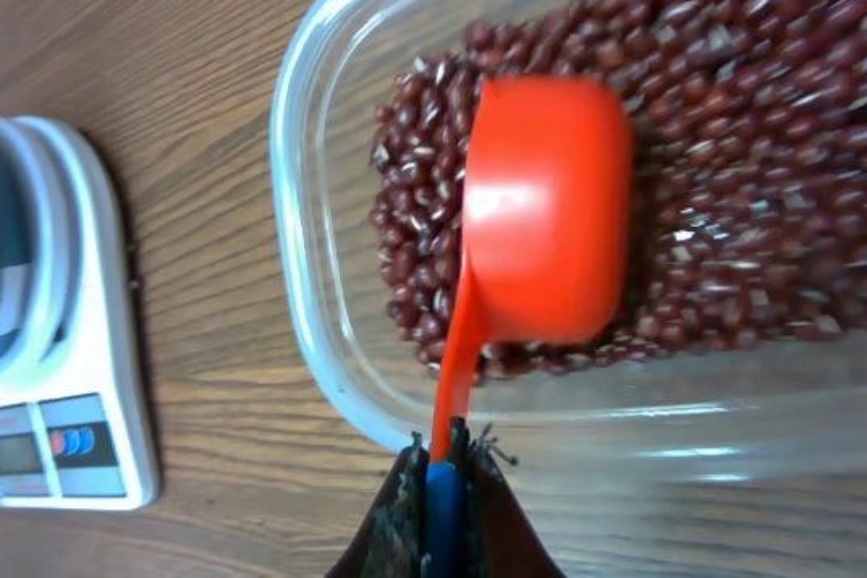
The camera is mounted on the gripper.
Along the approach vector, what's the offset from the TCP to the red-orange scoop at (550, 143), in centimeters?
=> 3.0 centimeters
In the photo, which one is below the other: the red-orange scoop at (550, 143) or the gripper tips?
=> the gripper tips
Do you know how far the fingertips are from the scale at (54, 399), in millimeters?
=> 290 millimeters
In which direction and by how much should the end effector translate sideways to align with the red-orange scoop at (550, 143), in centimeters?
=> 1.7 centimeters right
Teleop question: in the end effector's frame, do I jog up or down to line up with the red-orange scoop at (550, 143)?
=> up
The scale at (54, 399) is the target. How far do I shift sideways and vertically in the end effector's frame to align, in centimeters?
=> 22.1 centimeters left and 10.2 centimeters down
